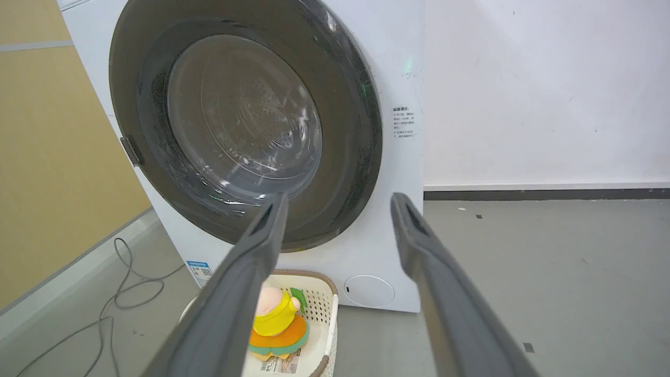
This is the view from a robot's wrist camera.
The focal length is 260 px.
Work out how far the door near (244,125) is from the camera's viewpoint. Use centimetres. I'd say 49.7 centimetres.
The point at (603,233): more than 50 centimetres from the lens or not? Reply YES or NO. YES
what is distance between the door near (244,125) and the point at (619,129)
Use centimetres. About 107.7 centimetres apart.
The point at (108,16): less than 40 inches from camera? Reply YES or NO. YES
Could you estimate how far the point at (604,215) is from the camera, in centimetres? The point at (604,215) sits about 80.0 centimetres away.
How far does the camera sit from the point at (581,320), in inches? Depth: 21.3 inches.
